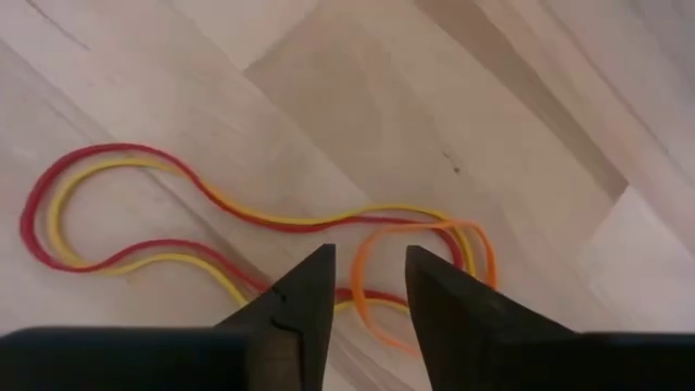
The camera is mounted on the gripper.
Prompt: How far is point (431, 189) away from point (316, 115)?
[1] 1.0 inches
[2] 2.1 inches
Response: [2] 2.1 inches

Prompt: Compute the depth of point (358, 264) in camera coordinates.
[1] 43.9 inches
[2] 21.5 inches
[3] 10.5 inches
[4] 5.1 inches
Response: [4] 5.1 inches

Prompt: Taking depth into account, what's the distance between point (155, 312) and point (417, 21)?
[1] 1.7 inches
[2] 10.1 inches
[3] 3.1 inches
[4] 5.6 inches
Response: [4] 5.6 inches

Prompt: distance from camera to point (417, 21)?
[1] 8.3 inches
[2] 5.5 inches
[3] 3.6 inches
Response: [2] 5.5 inches

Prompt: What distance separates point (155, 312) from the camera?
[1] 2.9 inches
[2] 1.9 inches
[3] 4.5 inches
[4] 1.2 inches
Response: [3] 4.5 inches

